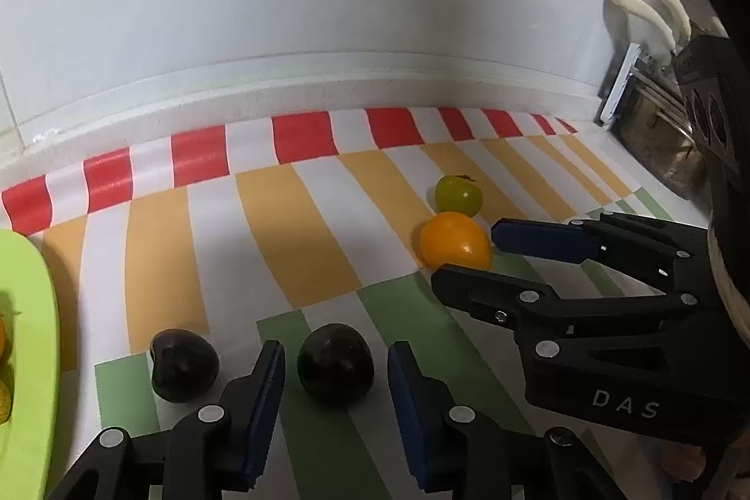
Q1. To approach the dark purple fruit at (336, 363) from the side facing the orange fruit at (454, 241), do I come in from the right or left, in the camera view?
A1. Right.

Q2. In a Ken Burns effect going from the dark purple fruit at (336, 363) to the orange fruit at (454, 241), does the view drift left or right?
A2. Right.

